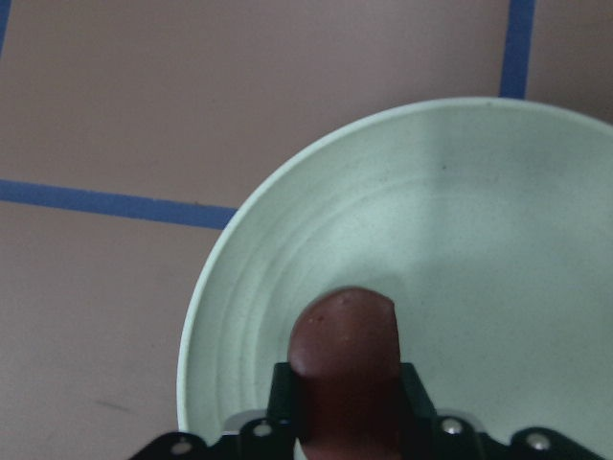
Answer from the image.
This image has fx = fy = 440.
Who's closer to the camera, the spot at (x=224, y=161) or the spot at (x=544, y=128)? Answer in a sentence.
Comparing the spot at (x=224, y=161) and the spot at (x=544, y=128), the smaller distance from the camera belongs to the spot at (x=544, y=128).

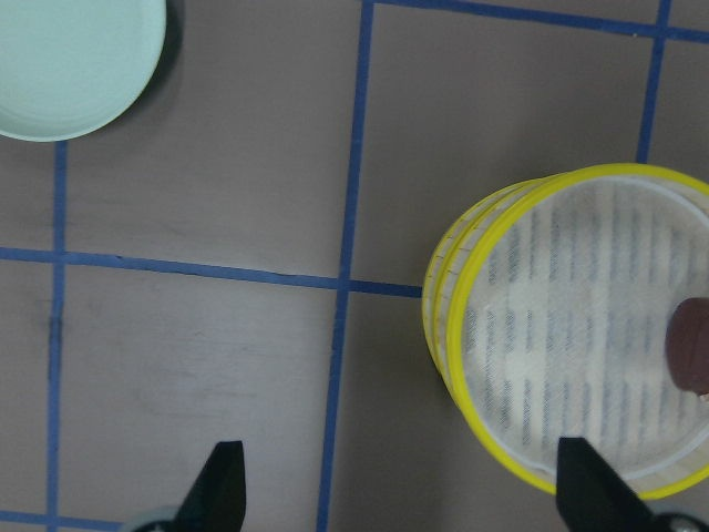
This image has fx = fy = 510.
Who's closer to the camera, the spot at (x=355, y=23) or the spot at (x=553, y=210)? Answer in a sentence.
Comparing the spot at (x=355, y=23) and the spot at (x=553, y=210), the smaller distance from the camera belongs to the spot at (x=553, y=210).

